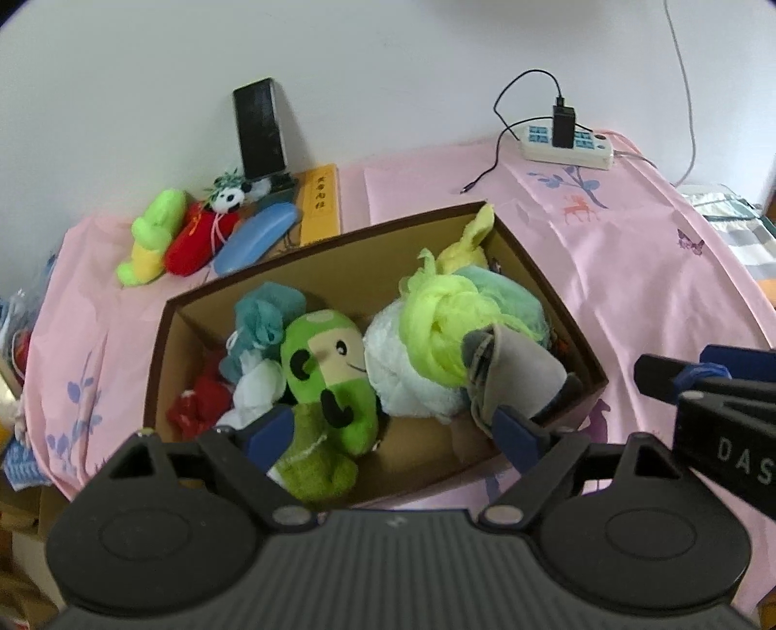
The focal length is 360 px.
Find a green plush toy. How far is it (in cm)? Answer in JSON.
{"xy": [321, 351], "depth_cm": 28.6}
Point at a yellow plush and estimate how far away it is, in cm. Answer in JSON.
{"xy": [160, 224], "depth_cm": 49.0}
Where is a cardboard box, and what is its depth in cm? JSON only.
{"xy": [354, 272], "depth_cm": 34.1}
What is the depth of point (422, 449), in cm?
29.5
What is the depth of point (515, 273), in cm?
28.4
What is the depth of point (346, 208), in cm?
52.7
